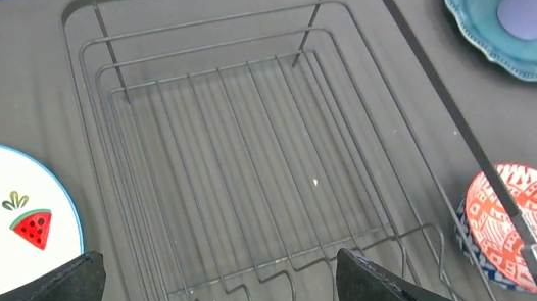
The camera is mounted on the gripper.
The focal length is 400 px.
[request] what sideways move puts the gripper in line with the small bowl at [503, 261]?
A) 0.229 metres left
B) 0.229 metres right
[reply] B)
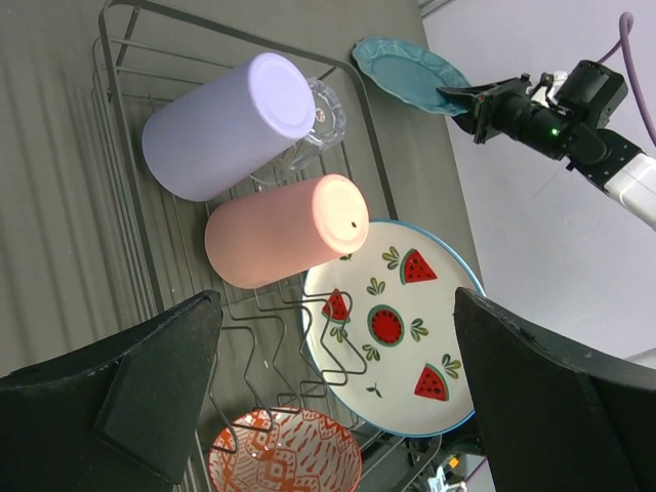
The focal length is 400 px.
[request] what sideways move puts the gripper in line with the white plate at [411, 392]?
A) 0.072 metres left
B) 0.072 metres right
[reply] B)
